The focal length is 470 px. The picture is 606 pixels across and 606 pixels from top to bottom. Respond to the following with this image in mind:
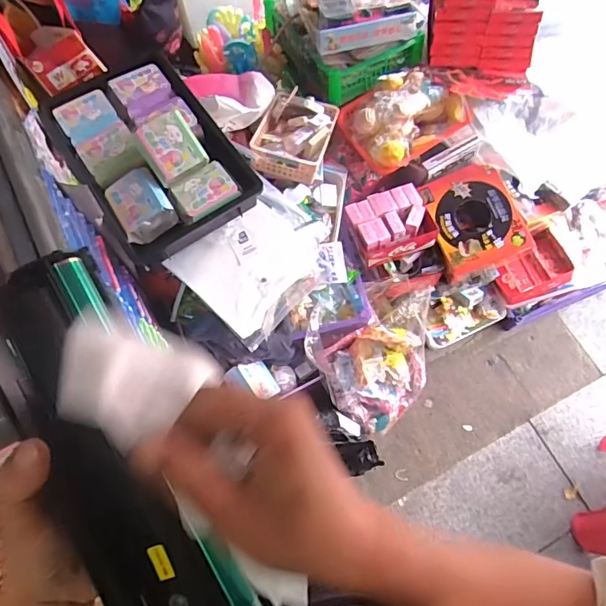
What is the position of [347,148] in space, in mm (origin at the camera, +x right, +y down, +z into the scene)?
(116, -405, 1239)

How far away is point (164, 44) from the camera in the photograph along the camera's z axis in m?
1.215

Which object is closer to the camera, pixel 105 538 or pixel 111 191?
pixel 105 538

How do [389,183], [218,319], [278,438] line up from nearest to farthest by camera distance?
[278,438], [218,319], [389,183]

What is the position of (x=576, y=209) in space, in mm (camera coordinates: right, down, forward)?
(855, -292, 1476)

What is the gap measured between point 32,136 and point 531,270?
1.258m

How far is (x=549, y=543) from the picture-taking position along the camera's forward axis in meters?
1.298

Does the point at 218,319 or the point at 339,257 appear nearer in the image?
the point at 218,319

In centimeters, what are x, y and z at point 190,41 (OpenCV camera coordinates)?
(-37.3, -86.2, 155.8)

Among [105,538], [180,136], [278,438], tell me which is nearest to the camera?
[278,438]

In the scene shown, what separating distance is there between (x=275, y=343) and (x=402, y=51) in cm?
82.0

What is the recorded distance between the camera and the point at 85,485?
0.909ft

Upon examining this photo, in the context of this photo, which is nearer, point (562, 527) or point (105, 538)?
point (105, 538)

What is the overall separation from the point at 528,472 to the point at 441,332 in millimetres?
464

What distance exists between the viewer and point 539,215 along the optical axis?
52.57 inches

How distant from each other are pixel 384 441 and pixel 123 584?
1.148m

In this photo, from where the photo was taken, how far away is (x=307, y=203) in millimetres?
1181

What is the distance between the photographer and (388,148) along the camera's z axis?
113.6 cm

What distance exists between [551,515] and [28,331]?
146.2 cm

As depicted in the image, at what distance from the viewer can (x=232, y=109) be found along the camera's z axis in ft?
3.286

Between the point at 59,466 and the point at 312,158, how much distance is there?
3.196 ft

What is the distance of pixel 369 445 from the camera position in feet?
3.679

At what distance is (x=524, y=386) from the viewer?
1.423m
